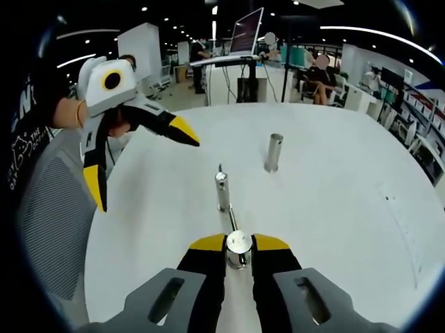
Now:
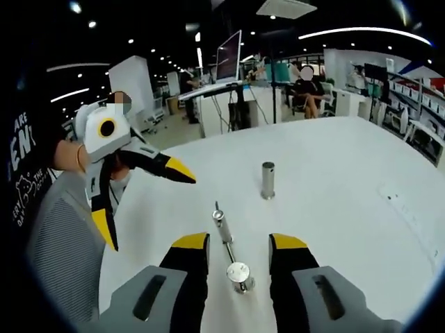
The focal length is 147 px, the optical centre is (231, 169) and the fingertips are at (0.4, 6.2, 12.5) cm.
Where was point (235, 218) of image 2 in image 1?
[236, 185]
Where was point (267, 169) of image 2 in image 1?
[275, 140]
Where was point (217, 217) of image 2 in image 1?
[220, 179]
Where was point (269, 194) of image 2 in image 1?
[272, 167]
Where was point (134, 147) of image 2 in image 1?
[138, 103]
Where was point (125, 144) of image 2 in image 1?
[129, 99]
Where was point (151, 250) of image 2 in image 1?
[145, 214]
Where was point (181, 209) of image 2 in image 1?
[181, 172]
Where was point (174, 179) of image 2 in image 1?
[177, 139]
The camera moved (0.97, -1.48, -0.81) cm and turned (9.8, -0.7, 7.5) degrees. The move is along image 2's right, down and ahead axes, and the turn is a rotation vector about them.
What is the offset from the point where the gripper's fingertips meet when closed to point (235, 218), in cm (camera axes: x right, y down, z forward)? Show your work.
Same point in image 1: (236, 185)
Lens distortion: small
Without the rotation = (236, 185) rotated by (-9.8, 0.7, -7.5) degrees = (242, 210)
Shift in y = 210 − 218 = -8 px, too small to triangulate
Depth ≈ 22.3 cm
Right of the camera ≈ 0.6 cm
Down from the camera ≈ 7.7 cm
From the fingertips = (right, down, depth) − fingertips = (0.6, 7.7, 22.3) − (0.4, 6.2, 12.5) = (0.2, 1.5, 9.8) cm
Is that point where the fingertips would close? no
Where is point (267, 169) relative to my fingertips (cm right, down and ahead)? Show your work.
Same point in image 1: (275, 140)
Lens distortion: small
Without the rotation = (275, 140) rotated by (-9.8, 0.7, -7.5) degrees = (274, 160)
Shift in y = 160 − 169 = -9 px, too small to triangulate
Depth ≈ 21.4 cm
Right of the camera = (x − centre x) × depth ÷ focal length = (267 − 231) × 21.4 ÷ 147 = 5.2 cm
Down from the camera = (y − centre y) × depth ÷ focal length = (169 − 169) × 21.4 ÷ 147 = 0.0 cm
From the fingertips = (right, down, depth) − fingertips = (5.2, 0.0, 21.4) − (0.4, 6.2, 12.5) = (4.8, -6.2, 8.9) cm
Is that point where the fingertips would close? no
